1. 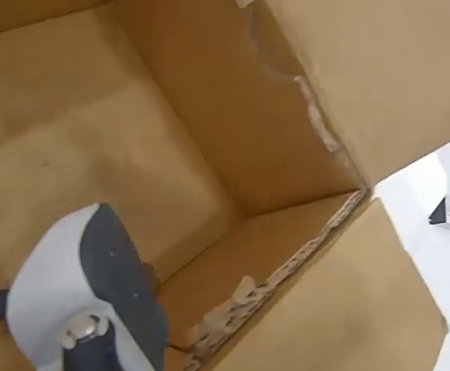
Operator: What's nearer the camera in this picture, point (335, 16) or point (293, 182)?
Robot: Pretty sure it's point (335, 16).
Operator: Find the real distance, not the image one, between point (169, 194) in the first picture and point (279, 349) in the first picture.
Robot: My estimate is 7.4 inches.
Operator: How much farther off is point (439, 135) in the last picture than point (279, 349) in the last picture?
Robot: Depth difference is 2.1 inches.
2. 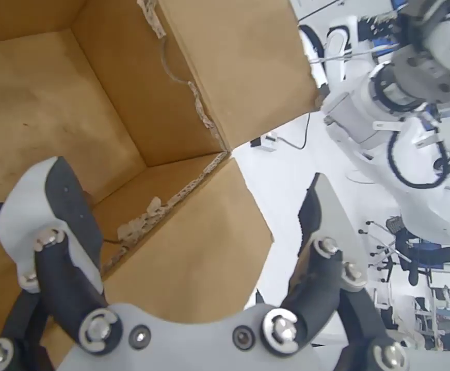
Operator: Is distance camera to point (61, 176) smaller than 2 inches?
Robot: no
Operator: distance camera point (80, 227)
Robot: The camera is 3.5 inches from point (80, 227).
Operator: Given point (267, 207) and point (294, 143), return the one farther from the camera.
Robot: I think point (294, 143).
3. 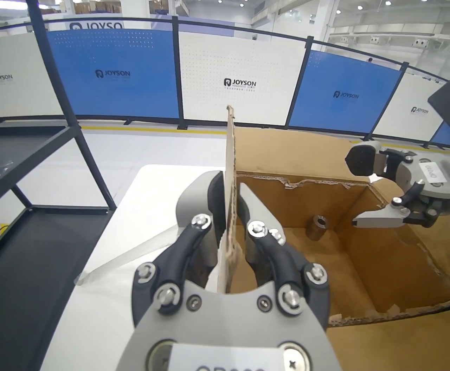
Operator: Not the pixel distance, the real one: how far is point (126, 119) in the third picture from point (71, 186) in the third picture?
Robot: Best guess: 50.5 inches.
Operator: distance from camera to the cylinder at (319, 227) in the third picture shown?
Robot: 14.0 inches.
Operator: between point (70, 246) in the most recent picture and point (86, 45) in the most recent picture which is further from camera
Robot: Looks like point (86, 45) in the most recent picture.
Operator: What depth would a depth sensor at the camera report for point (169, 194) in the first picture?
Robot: That's 13.4 inches.
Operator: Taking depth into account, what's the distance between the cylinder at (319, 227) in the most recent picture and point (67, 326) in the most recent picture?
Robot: About 19.0 inches, straight-line.
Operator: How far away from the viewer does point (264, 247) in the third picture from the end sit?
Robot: It's about 10.3 inches away.
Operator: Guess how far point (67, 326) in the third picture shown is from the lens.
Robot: Point (67, 326) in the third picture shown sits about 9.4 inches away.
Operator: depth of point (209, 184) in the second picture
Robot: 9.5 inches from the camera.
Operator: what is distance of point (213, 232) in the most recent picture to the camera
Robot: Its depth is about 3.6 inches.
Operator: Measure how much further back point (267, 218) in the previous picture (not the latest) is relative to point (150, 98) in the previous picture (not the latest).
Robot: It's 59.8 inches farther away.
